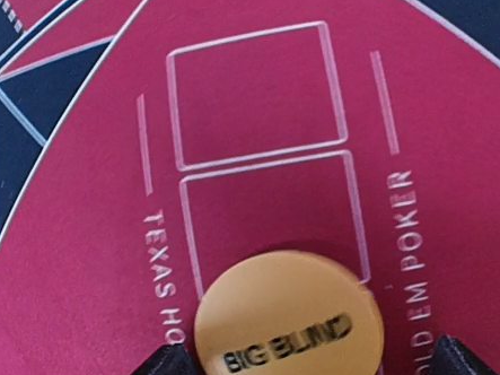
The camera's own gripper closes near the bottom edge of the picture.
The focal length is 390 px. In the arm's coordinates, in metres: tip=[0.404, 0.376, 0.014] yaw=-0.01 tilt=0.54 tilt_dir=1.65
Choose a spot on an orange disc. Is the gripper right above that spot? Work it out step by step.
Orange disc: at (288, 332)
Going straight down, the gripper lands at: (308, 364)
Offset right in the image ≈ -0.005 m
Offset up in the image ≈ 0.010 m
Image right, in the arm's axes = (cos(yaw), sin(yaw)) = (cos(-0.01), sin(-0.01)) = (1.000, -0.010)
Image up, in the arm's axes = (-sin(yaw), cos(yaw)) = (0.010, 1.000)
Move = offset right · image right + offset up · image up = -0.005 · (1.000, -0.010) + 0.010 · (0.010, 1.000) = (-0.005, 0.010) m
Goal = tip + move = (0.404, 0.376) + (-0.005, 0.010) = (0.399, 0.386) m
Distance to move = √((-0.005)² + 0.010²) = 0.011 m
Lined up (within 0.02 m)? 0.011 < 0.02, so yes
